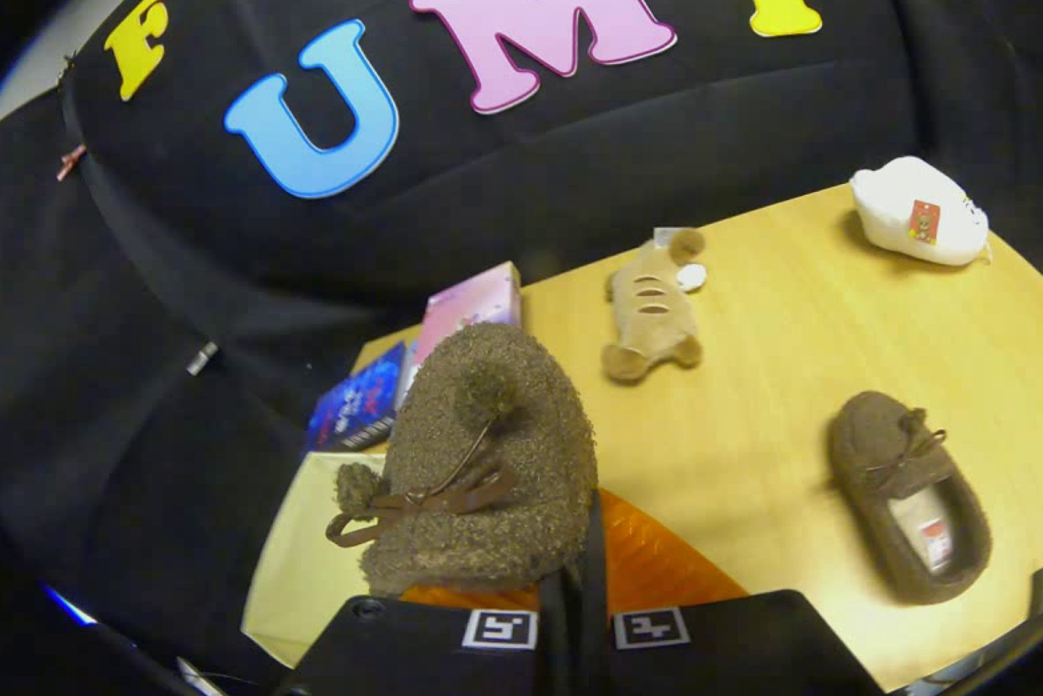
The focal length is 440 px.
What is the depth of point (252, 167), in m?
0.613
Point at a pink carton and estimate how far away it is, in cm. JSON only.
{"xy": [481, 300], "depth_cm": 61.8}
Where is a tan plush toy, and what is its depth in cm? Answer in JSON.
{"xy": [653, 311], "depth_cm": 50.1}
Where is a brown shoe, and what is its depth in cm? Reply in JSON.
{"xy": [895, 471], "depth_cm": 24.2}
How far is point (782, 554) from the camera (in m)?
0.281
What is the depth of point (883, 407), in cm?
30.1
